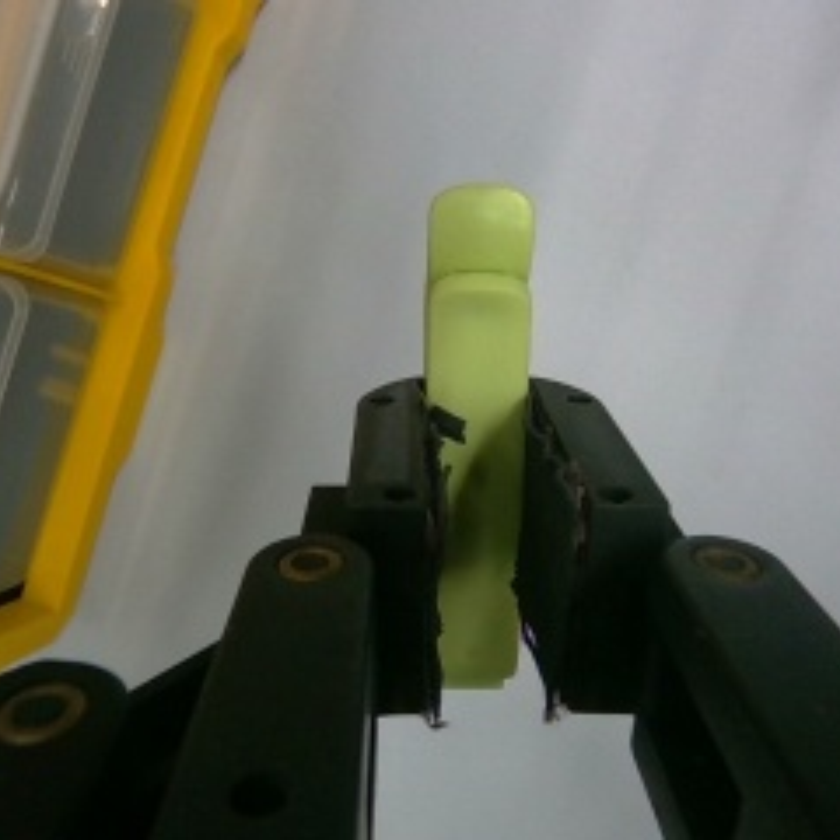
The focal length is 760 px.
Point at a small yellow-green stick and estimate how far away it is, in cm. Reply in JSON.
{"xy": [481, 225], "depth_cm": 8.0}
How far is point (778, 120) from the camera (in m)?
0.280
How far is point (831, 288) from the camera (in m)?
0.279
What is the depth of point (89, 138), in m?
0.243
